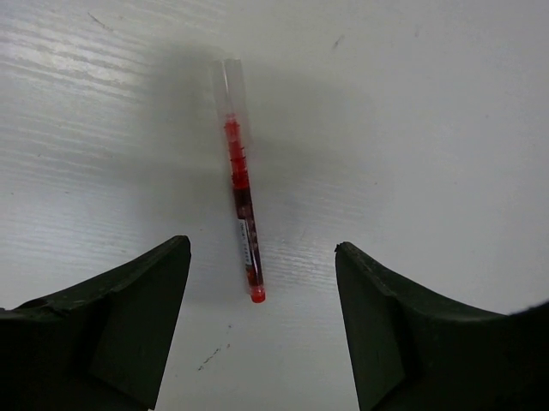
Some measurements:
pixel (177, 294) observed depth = 13 cm
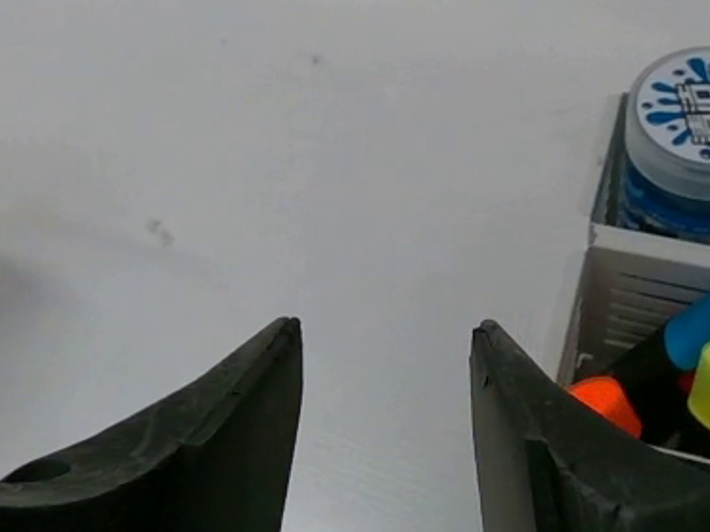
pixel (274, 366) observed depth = 12 cm
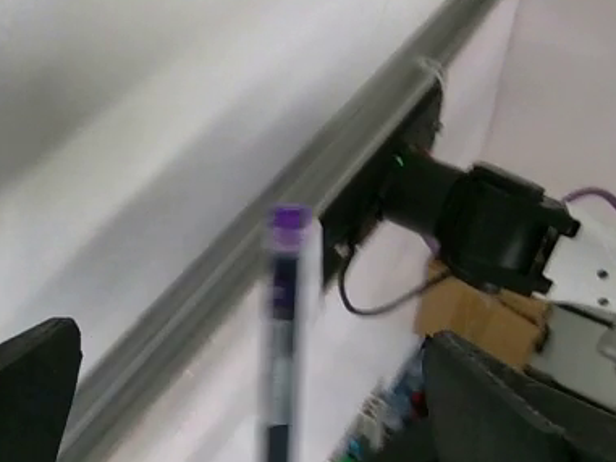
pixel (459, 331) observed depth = 89 cm
